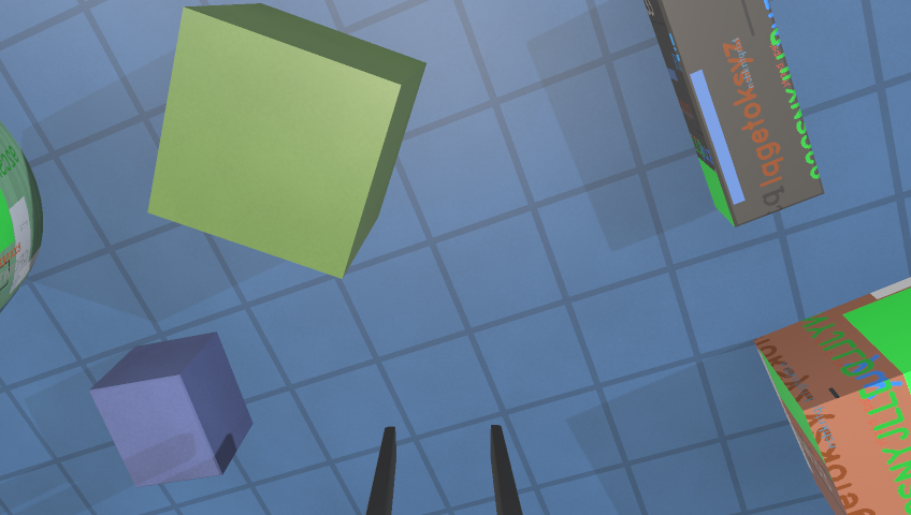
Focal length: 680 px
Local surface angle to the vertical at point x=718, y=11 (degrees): 90
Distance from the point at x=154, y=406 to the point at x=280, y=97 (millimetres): 114
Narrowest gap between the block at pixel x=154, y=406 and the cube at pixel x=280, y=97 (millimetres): 58
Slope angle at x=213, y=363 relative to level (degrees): 90
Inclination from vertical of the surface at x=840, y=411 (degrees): 90
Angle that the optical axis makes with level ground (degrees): 68
